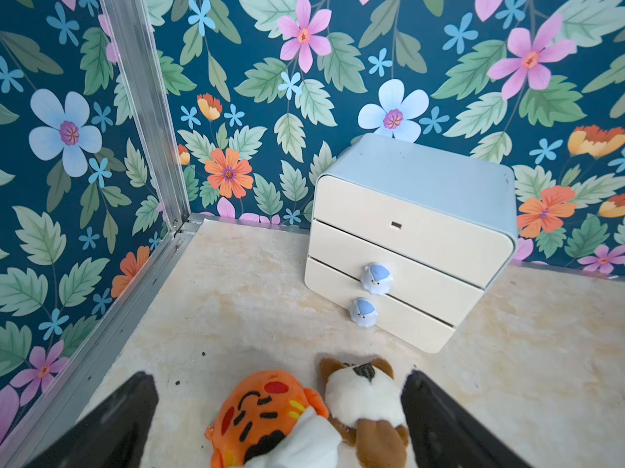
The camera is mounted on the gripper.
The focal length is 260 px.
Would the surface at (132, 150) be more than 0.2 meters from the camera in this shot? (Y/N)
Y

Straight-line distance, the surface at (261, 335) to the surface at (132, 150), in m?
About 0.320 meters.

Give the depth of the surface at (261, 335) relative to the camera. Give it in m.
Somewhere near 0.311 meters.

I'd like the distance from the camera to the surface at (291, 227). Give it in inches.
It's 19.0 inches away.

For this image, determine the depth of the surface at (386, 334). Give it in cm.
About 33.2 centimeters from the camera.

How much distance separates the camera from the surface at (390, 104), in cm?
The camera is 36.6 centimeters from the surface at (390, 104).

